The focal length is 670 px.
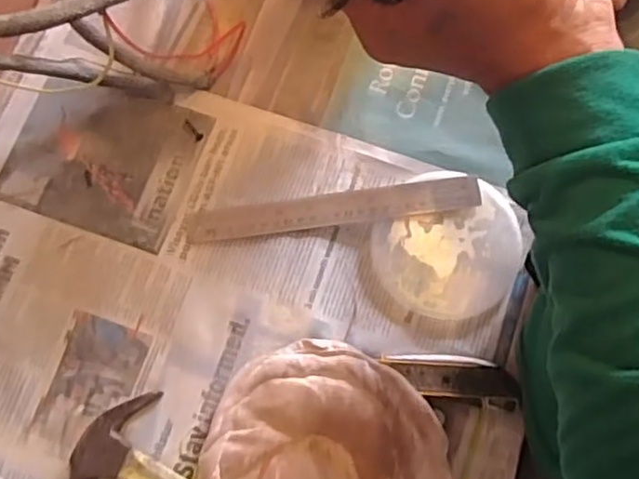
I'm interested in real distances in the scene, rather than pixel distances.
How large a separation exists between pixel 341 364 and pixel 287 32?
11.78 inches

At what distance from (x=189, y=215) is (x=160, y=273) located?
0.176 feet

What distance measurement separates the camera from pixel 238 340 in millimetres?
536

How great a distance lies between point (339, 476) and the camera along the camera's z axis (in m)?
0.505

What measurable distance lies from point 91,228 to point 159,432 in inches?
6.80

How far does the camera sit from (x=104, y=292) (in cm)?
54.6

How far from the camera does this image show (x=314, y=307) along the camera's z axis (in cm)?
54.0

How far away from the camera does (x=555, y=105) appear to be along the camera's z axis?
0.261m

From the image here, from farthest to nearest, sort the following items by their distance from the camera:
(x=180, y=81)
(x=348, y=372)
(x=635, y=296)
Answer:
(x=180, y=81) → (x=348, y=372) → (x=635, y=296)

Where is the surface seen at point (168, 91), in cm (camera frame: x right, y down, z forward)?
(-13.0, -12.8, 57.9)

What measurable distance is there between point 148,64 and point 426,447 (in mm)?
368

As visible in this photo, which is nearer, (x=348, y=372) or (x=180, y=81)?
(x=348, y=372)

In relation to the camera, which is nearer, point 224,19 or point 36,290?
point 36,290

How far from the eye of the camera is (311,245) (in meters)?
0.551

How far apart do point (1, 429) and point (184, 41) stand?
1.163 feet

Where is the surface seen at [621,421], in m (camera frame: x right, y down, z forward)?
(0.111, 0.066, 0.248)

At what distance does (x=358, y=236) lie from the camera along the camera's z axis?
1.834 ft

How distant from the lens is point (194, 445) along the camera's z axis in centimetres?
51.9

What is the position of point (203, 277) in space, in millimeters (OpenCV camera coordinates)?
(-94, 30, 550)

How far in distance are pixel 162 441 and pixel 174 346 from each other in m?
0.071

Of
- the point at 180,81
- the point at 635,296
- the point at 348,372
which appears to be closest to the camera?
the point at 635,296

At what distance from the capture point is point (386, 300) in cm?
54.7

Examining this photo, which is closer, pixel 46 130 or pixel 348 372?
pixel 348 372
